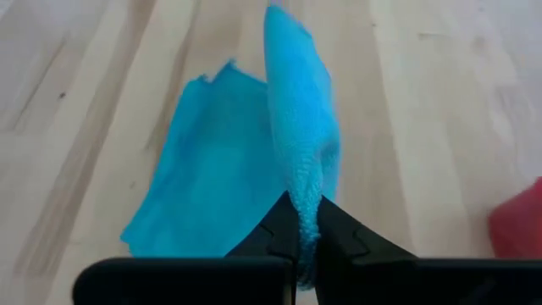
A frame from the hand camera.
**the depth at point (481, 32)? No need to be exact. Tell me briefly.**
Point (481, 32) appears at a camera distance of 30 centimeters.

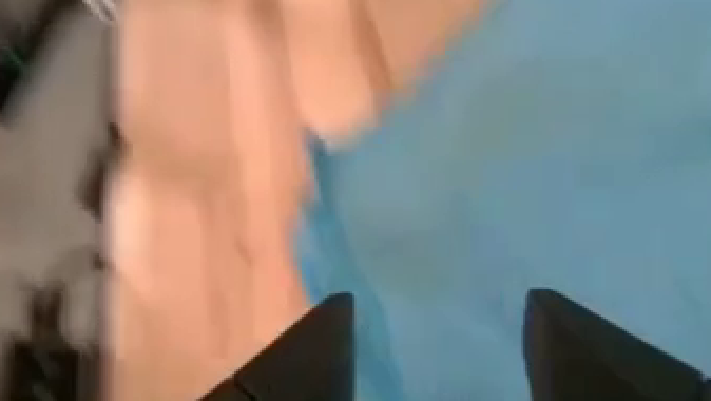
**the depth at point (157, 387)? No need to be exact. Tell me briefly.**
Point (157, 387) appears at a camera distance of 32 centimeters.

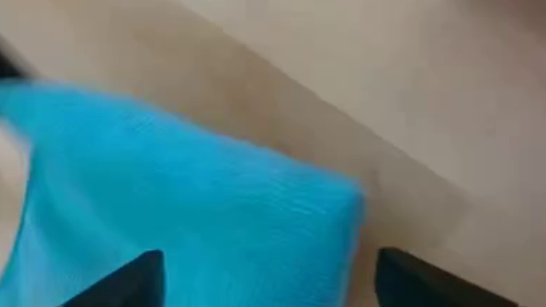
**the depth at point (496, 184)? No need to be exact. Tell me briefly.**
Point (496, 184) appears at a camera distance of 14 centimeters.

